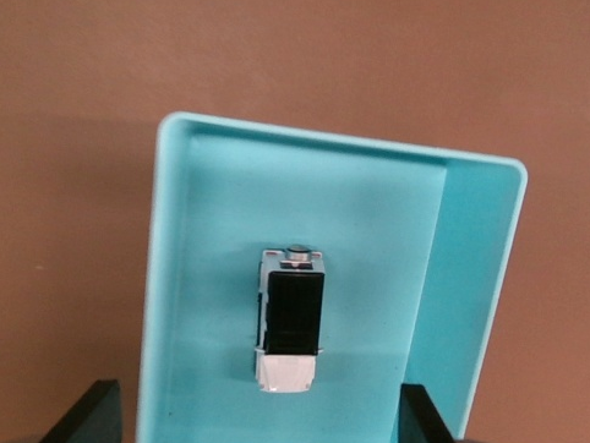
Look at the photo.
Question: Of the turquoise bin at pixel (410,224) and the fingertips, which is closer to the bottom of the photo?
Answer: the fingertips

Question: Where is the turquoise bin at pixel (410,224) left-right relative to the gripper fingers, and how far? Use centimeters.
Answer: 11.5 to the right

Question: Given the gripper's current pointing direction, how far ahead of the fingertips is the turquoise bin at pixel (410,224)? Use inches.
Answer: 10.2

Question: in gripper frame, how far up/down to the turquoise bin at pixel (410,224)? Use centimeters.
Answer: 2.9 up

